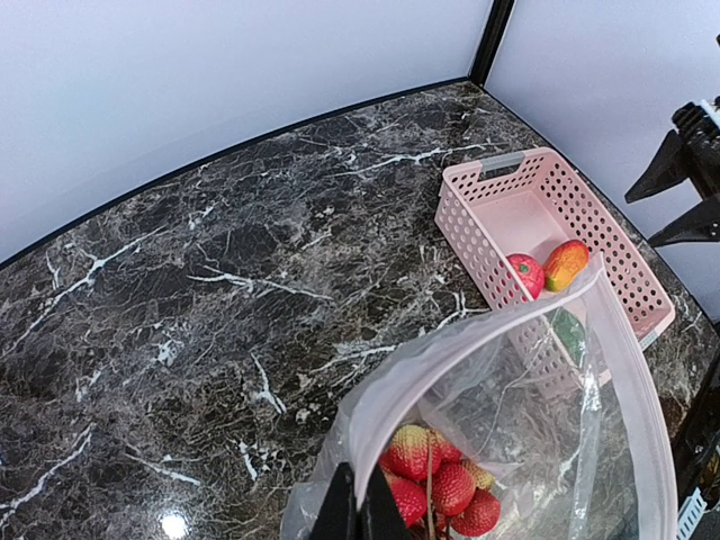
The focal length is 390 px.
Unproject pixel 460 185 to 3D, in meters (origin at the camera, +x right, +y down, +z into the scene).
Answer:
(0.136, -0.107, 0.458)

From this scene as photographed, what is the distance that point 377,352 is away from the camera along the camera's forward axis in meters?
0.40

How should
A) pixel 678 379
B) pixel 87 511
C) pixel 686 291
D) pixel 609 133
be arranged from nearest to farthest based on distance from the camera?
1. pixel 87 511
2. pixel 678 379
3. pixel 686 291
4. pixel 609 133

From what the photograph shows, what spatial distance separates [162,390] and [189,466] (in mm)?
83

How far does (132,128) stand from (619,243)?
2.184 feet

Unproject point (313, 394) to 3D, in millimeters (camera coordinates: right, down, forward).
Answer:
(-37, 122, 370)

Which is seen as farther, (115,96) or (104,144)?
(104,144)

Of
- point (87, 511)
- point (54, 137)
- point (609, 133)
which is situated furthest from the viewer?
point (609, 133)

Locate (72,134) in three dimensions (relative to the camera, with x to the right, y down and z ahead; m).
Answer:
(-0.354, -0.175, 0.381)

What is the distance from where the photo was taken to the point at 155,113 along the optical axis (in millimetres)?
443

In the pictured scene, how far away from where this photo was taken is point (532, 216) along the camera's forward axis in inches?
20.47

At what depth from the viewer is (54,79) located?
315 mm

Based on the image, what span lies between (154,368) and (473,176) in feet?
1.42

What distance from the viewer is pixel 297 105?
0.58 meters

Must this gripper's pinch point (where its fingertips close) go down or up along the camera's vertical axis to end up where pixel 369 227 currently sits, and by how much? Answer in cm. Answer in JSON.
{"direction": "up", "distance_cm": 10.9}

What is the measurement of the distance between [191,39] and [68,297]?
35.6 cm

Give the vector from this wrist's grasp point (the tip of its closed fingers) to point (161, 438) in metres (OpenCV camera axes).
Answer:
(-0.191, 0.112, 0.236)

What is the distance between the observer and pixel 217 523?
29.3 centimetres

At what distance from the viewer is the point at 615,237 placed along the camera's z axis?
427 mm

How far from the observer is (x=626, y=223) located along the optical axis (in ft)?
1.81

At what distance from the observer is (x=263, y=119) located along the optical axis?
22.20 inches

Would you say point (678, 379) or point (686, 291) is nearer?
point (678, 379)

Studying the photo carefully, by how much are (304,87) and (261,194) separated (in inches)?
7.96

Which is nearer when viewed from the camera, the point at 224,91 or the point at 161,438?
the point at 161,438

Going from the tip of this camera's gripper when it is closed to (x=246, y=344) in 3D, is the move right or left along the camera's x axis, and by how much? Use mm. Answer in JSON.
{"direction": "left", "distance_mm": 111}

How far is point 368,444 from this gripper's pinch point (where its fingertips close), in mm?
19

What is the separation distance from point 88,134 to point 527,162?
23.22 inches
